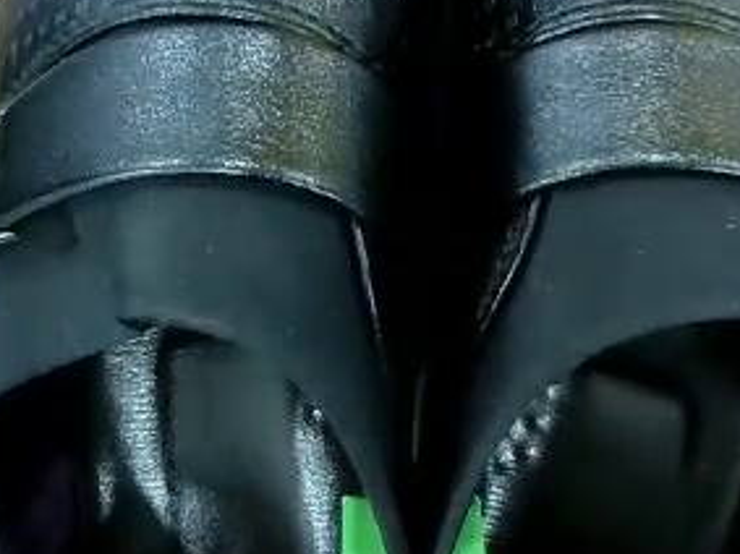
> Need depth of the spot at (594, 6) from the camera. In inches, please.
Approximately 4.5 in
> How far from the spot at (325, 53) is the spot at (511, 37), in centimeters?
Approximately 2.5 cm
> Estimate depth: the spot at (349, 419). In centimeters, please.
Approximately 11.1 cm
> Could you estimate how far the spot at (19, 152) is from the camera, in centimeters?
Approximately 11.4 cm
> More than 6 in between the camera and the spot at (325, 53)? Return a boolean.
False
